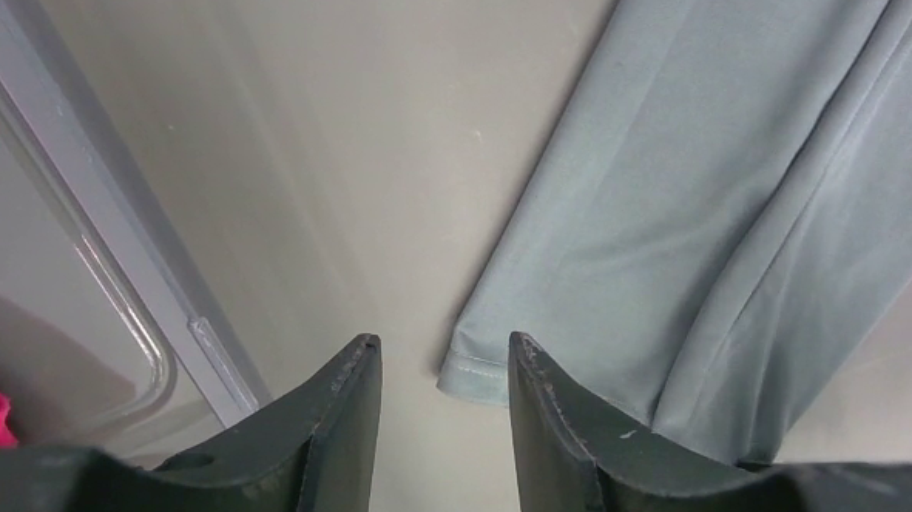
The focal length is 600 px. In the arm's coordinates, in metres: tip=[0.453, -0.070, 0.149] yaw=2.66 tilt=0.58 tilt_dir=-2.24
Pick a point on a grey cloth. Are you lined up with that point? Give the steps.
Grey cloth: at (716, 230)
Going straight down, the gripper lands at: (411, 229)
Error right in the image ≈ 0.147 m
Error up in the image ≈ -0.005 m
Image right, in the arm's axes = (cos(yaw), sin(yaw)) = (cos(2.66), sin(2.66)) = (-0.886, 0.463)
Image up, in the arm's axes = (-sin(yaw), cos(yaw)) = (-0.463, -0.886)
Move = error right × image right + error up × image up = 0.147 × (-0.886, 0.463) + (-0.005) × (-0.463, -0.886) = (-0.128, 0.072) m
Goal = tip + move = (0.453, -0.070) + (-0.128, 0.072) = (0.325, 0.002) m
Length of the move = √((-0.128)² + 0.072²) = 0.147 m
Lined up (within 0.02 m)? 0.147 ≥ 0.02, so no
